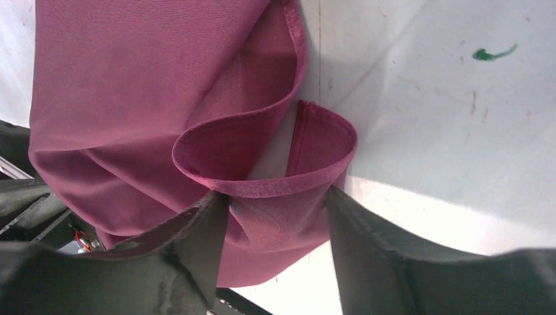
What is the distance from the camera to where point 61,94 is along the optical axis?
17.6 centimetres

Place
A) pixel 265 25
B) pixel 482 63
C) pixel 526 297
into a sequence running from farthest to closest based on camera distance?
1. pixel 265 25
2. pixel 482 63
3. pixel 526 297

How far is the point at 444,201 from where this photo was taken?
13.5 centimetres

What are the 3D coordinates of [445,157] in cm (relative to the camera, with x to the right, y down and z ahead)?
(7.4, 0.0, 12.7)

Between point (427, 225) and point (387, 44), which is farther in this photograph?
point (427, 225)

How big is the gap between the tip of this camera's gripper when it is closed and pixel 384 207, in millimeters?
60

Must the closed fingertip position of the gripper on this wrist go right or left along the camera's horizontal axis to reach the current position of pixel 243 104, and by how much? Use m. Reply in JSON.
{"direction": "left", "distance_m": 0.019}

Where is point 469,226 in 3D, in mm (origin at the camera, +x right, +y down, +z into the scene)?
(91, 33, 134)

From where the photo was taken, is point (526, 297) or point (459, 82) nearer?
point (526, 297)

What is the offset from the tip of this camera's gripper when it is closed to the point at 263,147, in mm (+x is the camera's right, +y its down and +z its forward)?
(-8, -23, 8)

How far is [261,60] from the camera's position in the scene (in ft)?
0.474

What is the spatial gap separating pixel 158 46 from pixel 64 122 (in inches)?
3.48

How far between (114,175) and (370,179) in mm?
183

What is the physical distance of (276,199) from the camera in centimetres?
12.3

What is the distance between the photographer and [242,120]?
0.450 ft

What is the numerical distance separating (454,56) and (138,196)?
22.0cm

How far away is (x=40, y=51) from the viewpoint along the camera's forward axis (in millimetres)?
172

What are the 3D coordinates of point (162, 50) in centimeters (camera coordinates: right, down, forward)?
(-6.2, -5.6, 14.8)

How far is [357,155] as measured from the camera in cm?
15.0

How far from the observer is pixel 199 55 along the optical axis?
0.466 feet

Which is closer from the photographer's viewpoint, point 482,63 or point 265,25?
point 482,63

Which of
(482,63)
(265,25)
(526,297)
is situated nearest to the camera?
(526,297)

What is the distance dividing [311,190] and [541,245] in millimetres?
103

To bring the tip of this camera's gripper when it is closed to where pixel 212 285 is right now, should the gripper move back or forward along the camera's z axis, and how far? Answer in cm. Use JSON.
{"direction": "back", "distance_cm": 3.7}

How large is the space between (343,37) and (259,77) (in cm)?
4.7

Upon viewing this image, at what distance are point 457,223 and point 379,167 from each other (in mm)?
45

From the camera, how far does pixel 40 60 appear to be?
0.572 ft
